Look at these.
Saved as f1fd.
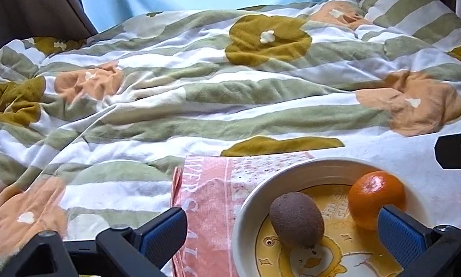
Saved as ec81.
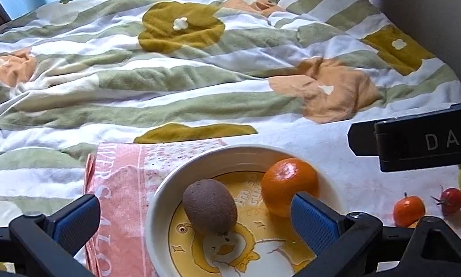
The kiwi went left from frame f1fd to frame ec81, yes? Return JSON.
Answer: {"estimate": "yes"}
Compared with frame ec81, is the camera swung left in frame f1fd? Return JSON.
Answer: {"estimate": "yes"}
